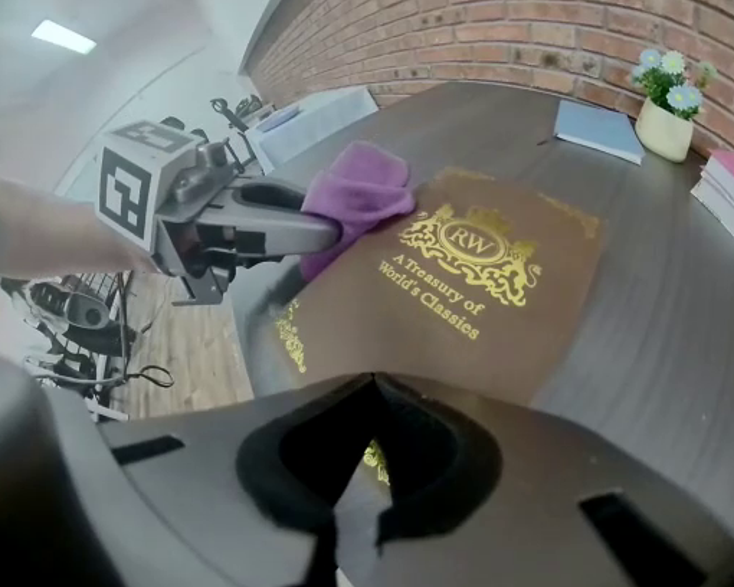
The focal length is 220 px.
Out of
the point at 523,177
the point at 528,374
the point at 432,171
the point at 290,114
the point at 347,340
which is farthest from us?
the point at 290,114

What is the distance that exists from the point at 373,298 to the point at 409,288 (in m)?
0.024

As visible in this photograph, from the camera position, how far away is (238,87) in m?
2.135

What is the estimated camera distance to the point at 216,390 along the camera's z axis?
1102 millimetres

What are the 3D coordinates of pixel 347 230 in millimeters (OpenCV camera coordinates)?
(-15, -48, 162)

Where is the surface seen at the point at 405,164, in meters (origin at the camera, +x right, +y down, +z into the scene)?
(0.031, -0.105, 0.156)

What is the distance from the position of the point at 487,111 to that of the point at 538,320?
0.463 meters

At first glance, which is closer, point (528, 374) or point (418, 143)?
point (528, 374)

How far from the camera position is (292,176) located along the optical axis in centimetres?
39.8

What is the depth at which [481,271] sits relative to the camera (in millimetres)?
122

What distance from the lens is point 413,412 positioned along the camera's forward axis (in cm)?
8.2

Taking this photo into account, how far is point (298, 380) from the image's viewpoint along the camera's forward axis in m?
0.137

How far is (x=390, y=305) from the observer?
0.432ft

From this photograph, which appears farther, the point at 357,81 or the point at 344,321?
the point at 357,81

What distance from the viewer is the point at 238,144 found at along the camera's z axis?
7.777ft

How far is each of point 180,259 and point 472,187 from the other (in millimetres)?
232

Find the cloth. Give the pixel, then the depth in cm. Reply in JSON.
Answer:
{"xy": [359, 194], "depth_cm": 14.6}

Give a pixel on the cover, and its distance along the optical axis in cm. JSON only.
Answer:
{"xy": [455, 284], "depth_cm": 12.4}

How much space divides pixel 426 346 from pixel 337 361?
5.3cm
